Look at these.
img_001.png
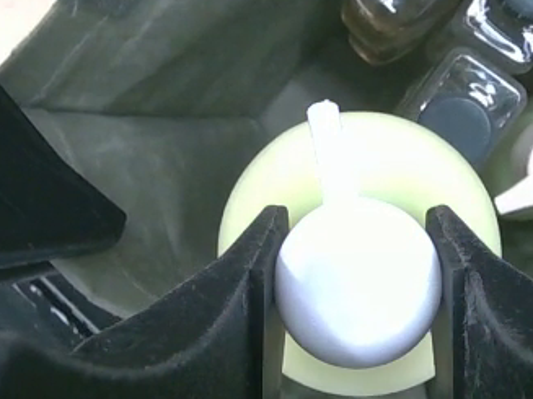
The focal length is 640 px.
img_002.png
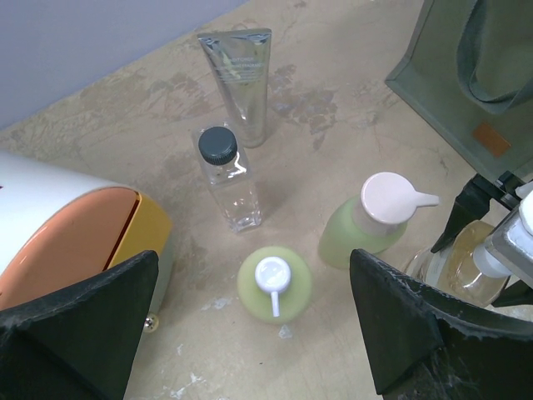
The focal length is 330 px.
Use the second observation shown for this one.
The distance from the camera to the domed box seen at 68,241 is 22.3 cm.
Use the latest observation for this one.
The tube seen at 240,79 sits 37.7 cm from the camera.
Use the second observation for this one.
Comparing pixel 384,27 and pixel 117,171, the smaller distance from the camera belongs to pixel 117,171.
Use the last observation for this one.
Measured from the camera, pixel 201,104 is 53.9 cm away.
